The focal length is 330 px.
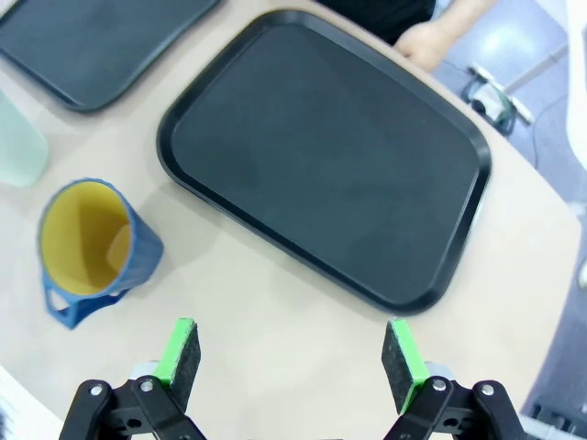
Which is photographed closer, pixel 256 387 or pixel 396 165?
pixel 256 387

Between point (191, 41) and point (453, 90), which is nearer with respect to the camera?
point (191, 41)

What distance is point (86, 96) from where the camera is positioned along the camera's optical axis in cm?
30.5

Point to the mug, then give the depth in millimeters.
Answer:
(90, 247), 251 millimeters

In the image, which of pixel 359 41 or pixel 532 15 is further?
pixel 532 15

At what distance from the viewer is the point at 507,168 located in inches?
15.35

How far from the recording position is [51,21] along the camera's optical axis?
1.012 ft

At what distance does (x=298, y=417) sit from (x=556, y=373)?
78.25 inches

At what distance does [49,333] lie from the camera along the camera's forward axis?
0.888 ft

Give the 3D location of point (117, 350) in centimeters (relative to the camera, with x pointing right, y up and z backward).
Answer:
(-17.6, -12.2, -28.2)

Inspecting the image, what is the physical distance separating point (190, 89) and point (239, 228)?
0.511 ft

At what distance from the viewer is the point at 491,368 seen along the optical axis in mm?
344

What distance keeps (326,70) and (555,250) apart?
1.376ft

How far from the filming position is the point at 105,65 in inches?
12.33

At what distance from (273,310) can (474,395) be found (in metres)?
0.246

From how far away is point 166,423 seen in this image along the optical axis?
0.071 metres

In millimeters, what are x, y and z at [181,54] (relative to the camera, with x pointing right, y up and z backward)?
(-132, 202, -333)

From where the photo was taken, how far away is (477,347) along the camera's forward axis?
0.345 m
